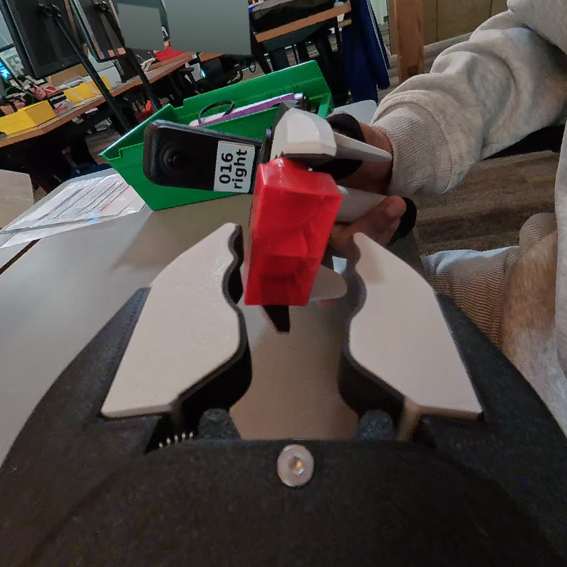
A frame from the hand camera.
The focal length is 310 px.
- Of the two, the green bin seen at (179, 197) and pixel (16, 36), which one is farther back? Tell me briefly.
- Pixel (16, 36) is farther.
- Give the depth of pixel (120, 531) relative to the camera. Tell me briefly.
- Depth: 1.9 inches.
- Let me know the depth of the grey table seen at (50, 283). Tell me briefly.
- The depth is 16.7 inches.
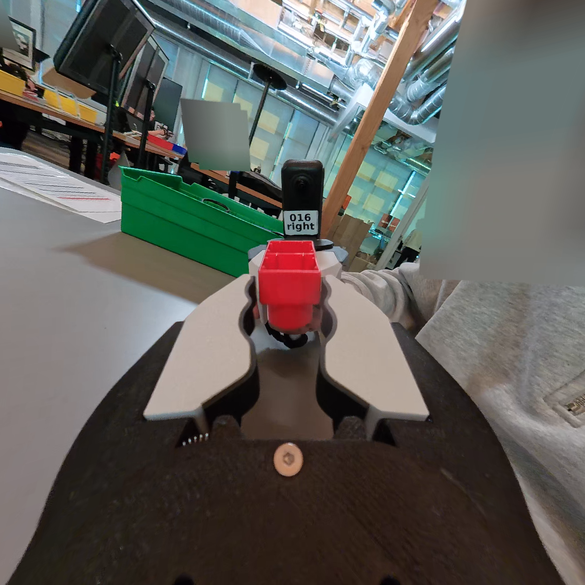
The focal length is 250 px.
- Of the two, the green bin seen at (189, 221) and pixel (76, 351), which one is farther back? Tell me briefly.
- The green bin seen at (189, 221) is farther.
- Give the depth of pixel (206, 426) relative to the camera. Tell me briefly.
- Depth: 2.5 inches.
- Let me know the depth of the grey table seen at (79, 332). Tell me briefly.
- The depth is 8.1 inches.
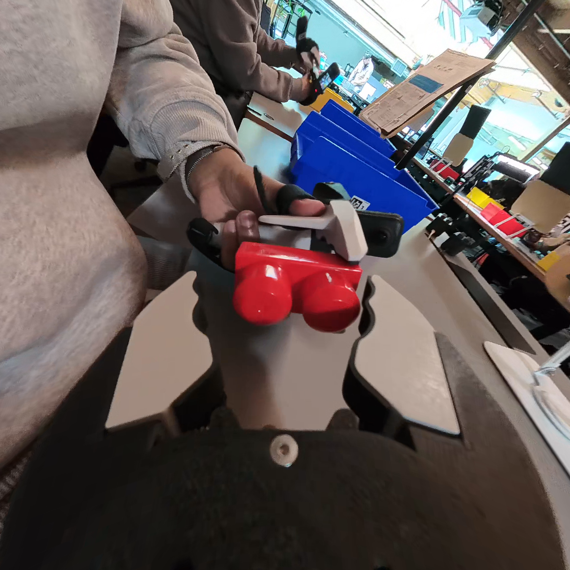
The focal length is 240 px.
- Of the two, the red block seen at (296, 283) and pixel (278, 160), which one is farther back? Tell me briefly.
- Pixel (278, 160) is farther.
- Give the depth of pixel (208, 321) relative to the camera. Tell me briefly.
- Depth: 7.9 inches.
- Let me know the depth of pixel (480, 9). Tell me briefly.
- The depth is 161.8 inches.
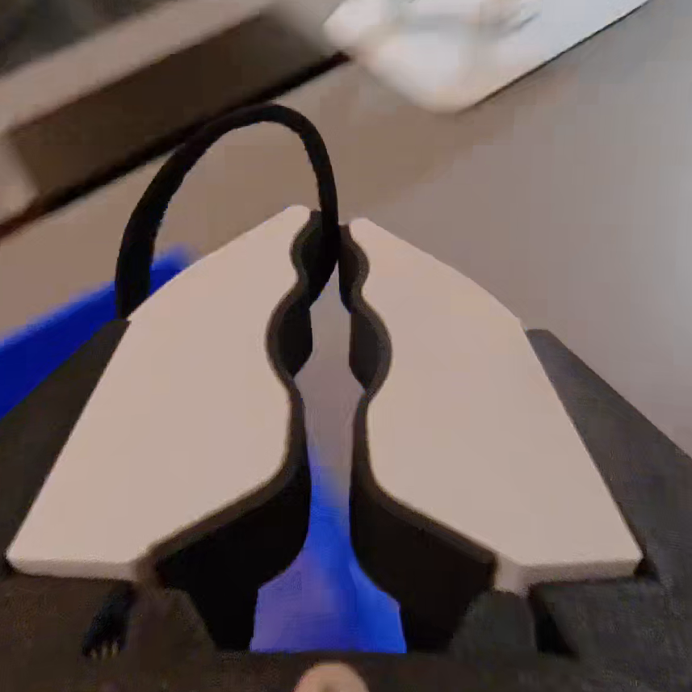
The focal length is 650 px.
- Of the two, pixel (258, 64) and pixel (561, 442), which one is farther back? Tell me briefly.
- Pixel (258, 64) is farther.
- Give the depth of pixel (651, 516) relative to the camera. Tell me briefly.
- Depth: 2.8 inches.
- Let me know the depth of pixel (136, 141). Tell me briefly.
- The depth is 18.4 inches.
